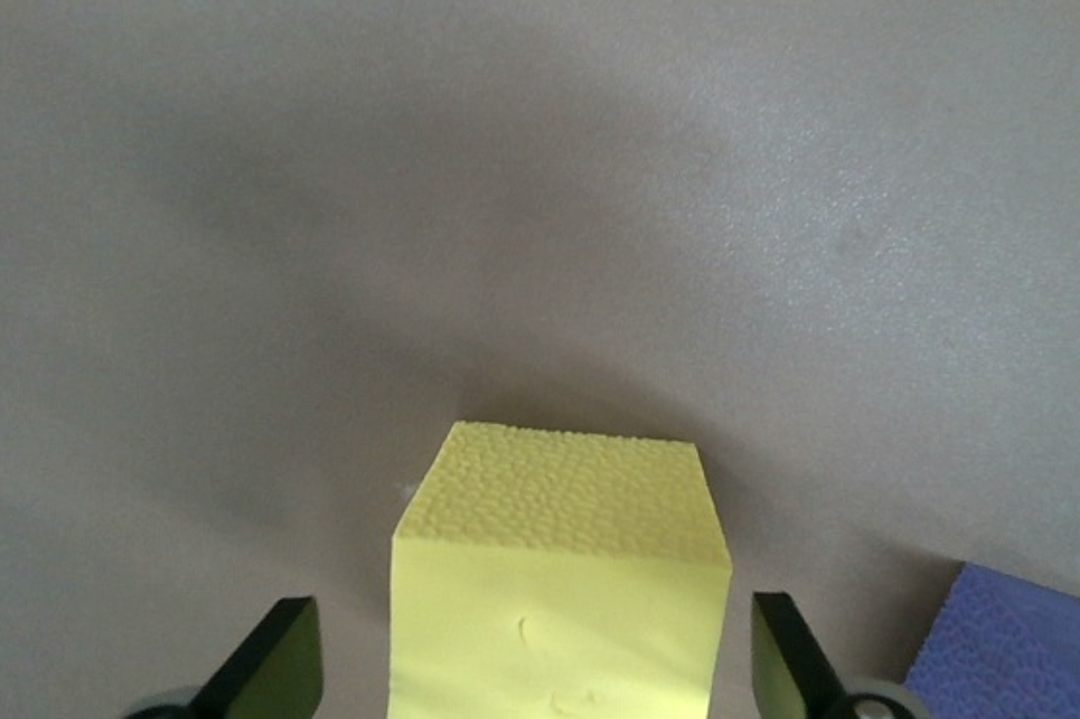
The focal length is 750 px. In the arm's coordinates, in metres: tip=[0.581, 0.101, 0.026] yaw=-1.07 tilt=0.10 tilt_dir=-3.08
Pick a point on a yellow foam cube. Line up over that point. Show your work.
Yellow foam cube: pixel (556, 627)
Spot straight below the gripper: (536, 609)
Offset right in the image ≈ 0.007 m
Offset up in the image ≈ 0.015 m (measured in the arm's xy plane; from this camera angle, the point appears below the landing spot)
Image right, in the arm's axes = (cos(yaw), sin(yaw)) = (cos(-1.07), sin(-1.07)) = (0.480, -0.877)
Image up, in the arm's axes = (-sin(yaw), cos(yaw)) = (0.877, 0.480)
Move = offset right × image right + offset up × image up = 0.007 × (0.480, -0.877) + 0.015 × (0.877, 0.480) = (0.017, 0.001) m
Goal = tip + move = (0.581, 0.101) + (0.017, 0.001) = (0.598, 0.102) m
Distance to move = √(0.017² + 0.001²) = 0.017 m
Lined up to begin with (within 0.02 m)? 0.017 < 0.02, so yes
